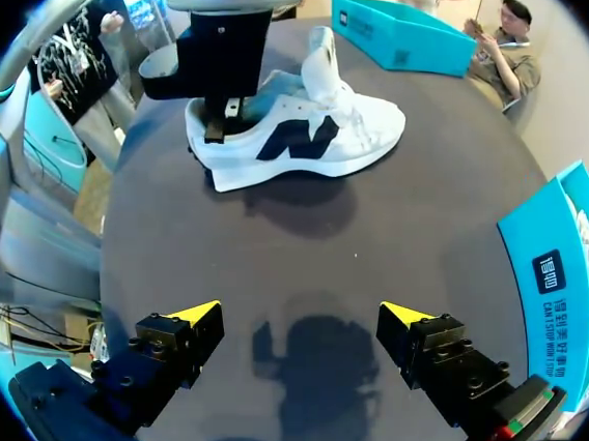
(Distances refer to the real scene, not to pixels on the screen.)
The vector from the spot at pixel 361,265 to the spot at pixel 252,159 has a length of 18 centimeters.
In camera coordinates, the spot at pixel 429,244 has a depth of 23 centimeters.
As far as I can tell, the spot at pixel 252,159 is 25 centimeters from the camera.
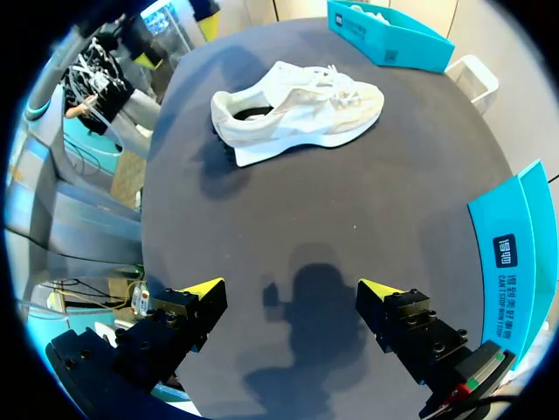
The vector from the spot at pixel 292,198 to the spot at pixel 345,298 has a length of 16 centimeters.
In camera coordinates, the spot at pixel 292,198 has a depth of 27 centimeters.
As far as I can tell, the spot at pixel 233,287 is 25 centimeters from the camera.
